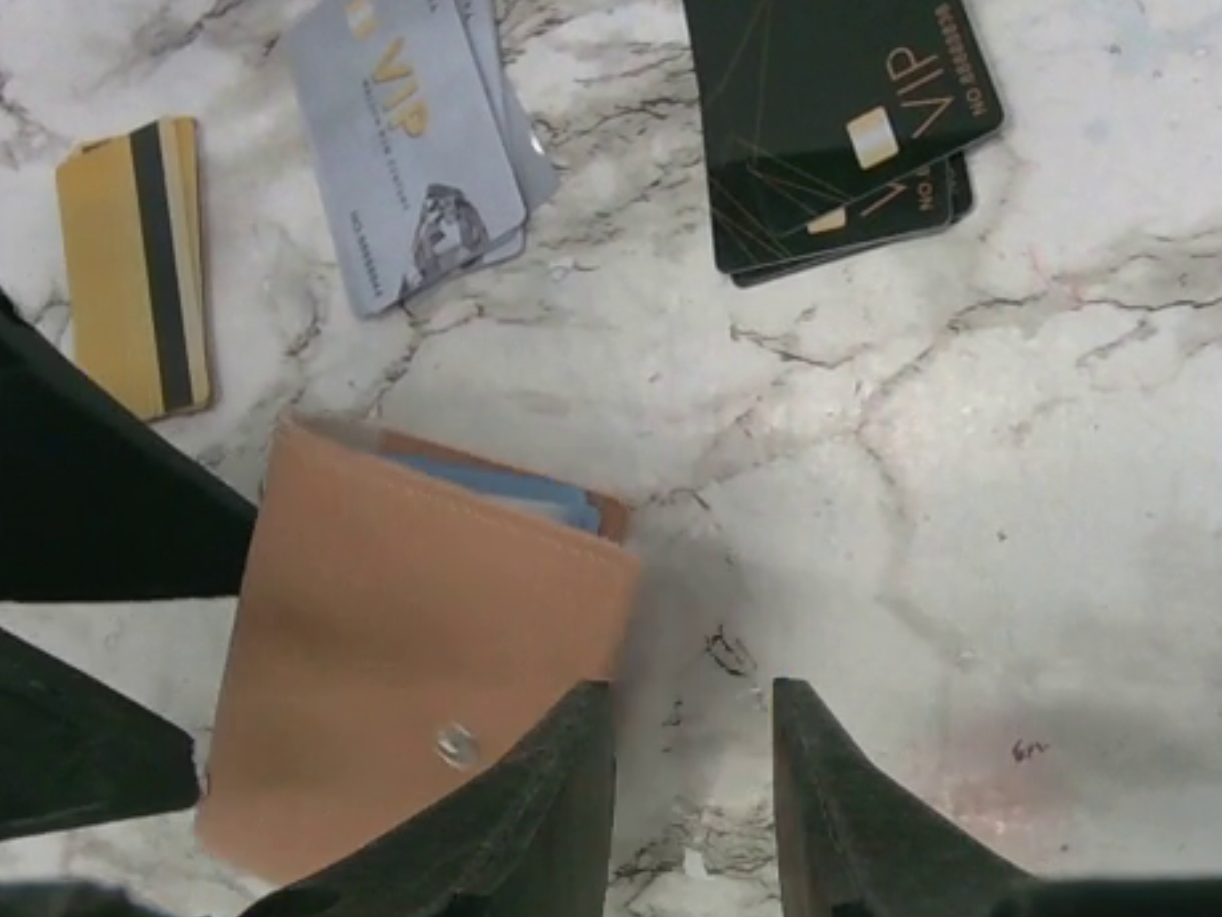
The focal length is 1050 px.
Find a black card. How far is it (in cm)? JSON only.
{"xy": [840, 67], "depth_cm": 22.2}
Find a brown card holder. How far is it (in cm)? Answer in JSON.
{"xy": [421, 615], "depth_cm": 20.1}
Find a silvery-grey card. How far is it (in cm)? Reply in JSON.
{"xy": [402, 123], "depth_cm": 26.8}
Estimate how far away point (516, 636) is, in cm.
19.9
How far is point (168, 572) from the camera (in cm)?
23.3
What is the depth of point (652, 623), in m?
0.248
